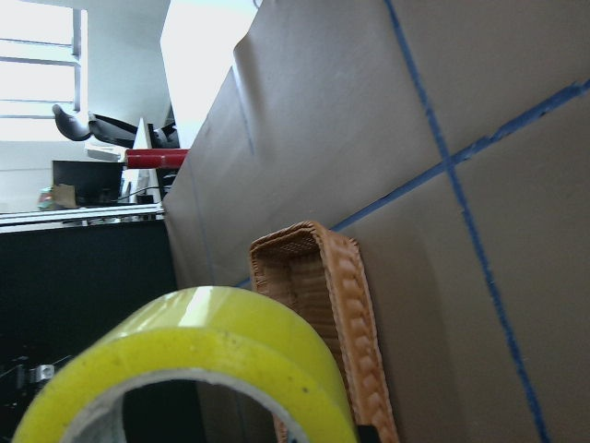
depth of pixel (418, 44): 42.4 centimeters
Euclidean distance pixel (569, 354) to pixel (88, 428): 33.8 centimeters
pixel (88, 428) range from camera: 11.6 centimeters
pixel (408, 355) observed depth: 47.8 centimeters
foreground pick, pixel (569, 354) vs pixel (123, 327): pixel (123, 327)
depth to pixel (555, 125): 31.5 centimeters
